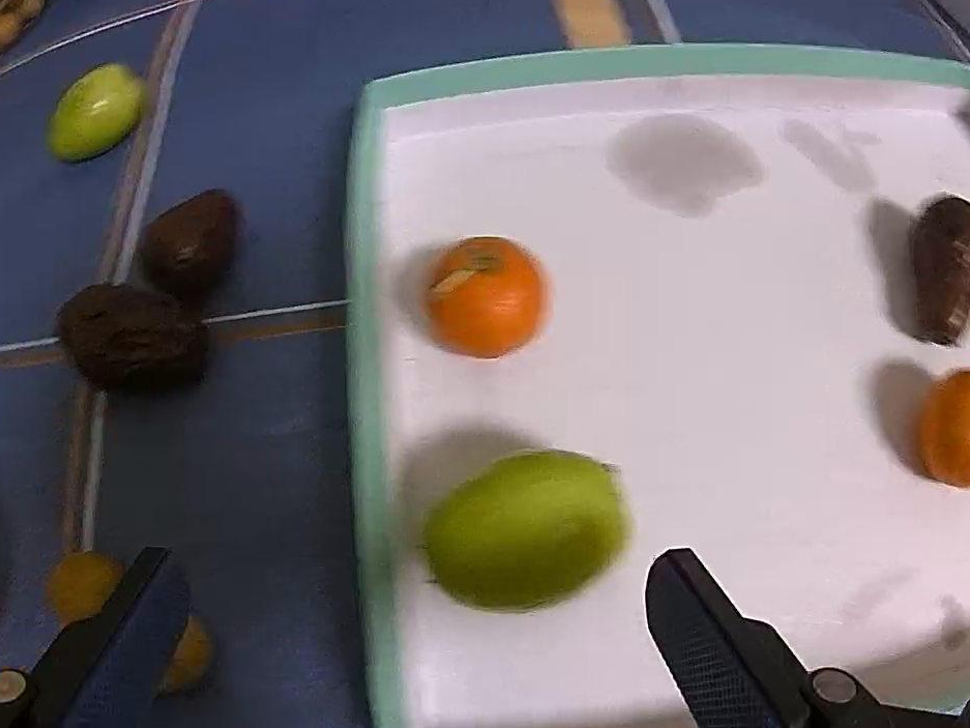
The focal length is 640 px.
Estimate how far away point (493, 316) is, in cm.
17.0
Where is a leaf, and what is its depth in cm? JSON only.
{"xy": [452, 282], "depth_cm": 17.1}
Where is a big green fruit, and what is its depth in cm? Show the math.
Location: (526, 529)
Opposite edges: (425, 568), (624, 497)
Span in pixels = sqrt((624 - 425)^2 + (568 - 497)^2) = 211 px
Real span ≈ 5.0 cm
Depth = focal length * real span / span in pixels = 640 * 5.0 / 211 = 15.2 cm
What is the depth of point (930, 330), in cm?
15.7
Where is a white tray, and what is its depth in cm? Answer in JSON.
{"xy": [728, 315], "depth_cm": 18.4}
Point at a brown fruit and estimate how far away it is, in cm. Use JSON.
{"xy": [952, 268], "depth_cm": 14.9}
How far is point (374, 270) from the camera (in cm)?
18.9
